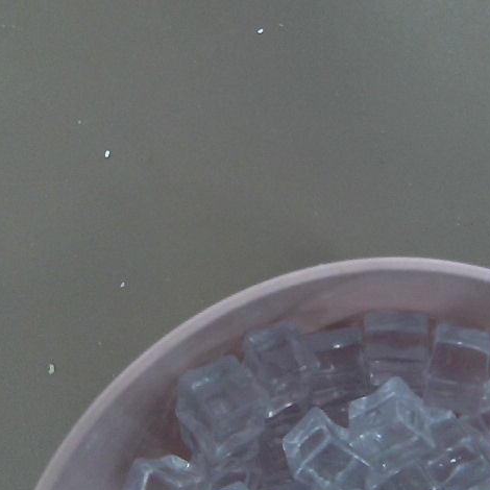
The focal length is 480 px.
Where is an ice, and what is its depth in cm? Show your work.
Position in the image: (457, 372)
Edges: (449, 408), (468, 329)
Span in the image = √((468 - 449)² + (408 - 329)²) = 81 px
True span ≈ 2.9 cm
Distance from the camera = focal length · true span / span in the image = 480 · 2.9 / 81 = 17.2 cm
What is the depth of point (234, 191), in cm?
22.5
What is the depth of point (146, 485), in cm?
16.0
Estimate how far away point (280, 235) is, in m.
0.22
